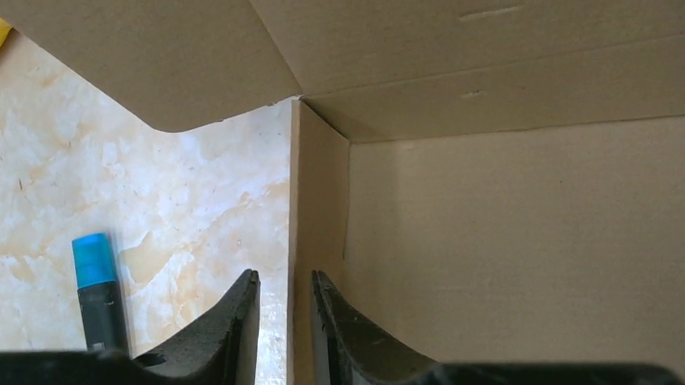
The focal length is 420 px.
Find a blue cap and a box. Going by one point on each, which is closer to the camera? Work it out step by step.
Blue cap: at (94, 264), depth ≈ 25.9 cm
Box: at (488, 141), depth ≈ 19.0 cm
Compare the depths: 19.0 < 25.9
Answer: box
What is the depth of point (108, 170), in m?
0.281
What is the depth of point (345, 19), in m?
0.118
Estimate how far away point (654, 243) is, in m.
0.164
